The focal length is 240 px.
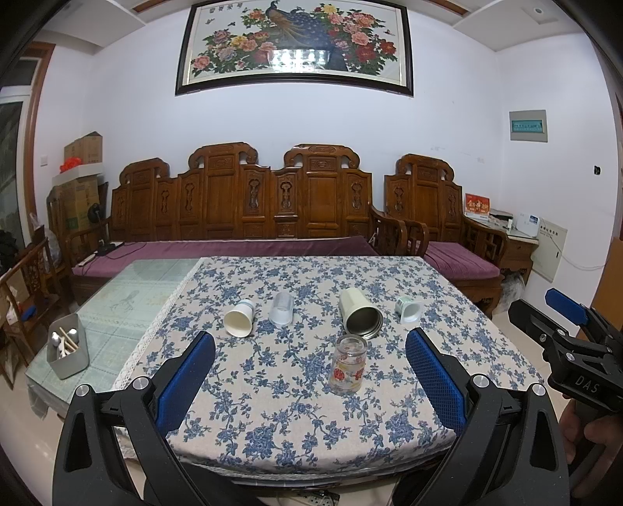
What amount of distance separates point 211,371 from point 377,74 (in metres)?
1.987

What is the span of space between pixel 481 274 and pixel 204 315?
1.411m

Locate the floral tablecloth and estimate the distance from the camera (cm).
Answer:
(295, 420), 33.9 cm

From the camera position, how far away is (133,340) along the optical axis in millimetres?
467

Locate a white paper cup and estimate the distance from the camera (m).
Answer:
[239,317], 0.521 m

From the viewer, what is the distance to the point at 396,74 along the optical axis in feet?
4.299

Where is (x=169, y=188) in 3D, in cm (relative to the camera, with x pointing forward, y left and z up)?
(150.6, 106.0, 56.7)

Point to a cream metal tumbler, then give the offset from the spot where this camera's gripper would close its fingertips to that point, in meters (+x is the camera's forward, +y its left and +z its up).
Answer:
(360,316), offset (0.422, -0.117, -0.088)

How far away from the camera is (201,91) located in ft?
4.266

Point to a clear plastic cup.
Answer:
[282,308]

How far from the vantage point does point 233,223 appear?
158.2 cm

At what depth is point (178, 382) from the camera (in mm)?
72

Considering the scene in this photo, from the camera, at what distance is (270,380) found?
42.0 centimetres

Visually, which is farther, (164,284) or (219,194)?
(219,194)

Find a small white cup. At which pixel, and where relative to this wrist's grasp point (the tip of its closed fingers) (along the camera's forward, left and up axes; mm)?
(409,310), offset (457, -259, -85)

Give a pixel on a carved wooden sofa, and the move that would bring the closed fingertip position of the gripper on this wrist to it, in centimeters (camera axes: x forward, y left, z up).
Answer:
(241,202), offset (143.5, 47.8, 46.2)

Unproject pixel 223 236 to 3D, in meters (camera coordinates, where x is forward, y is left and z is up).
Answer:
(1.591, 0.616, 0.194)

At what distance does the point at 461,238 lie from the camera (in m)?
1.635

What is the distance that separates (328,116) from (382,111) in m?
0.412

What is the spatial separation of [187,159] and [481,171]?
2.414 m

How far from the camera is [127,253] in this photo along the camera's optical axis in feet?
4.193

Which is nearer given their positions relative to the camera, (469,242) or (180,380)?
(180,380)

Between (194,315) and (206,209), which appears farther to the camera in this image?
(206,209)
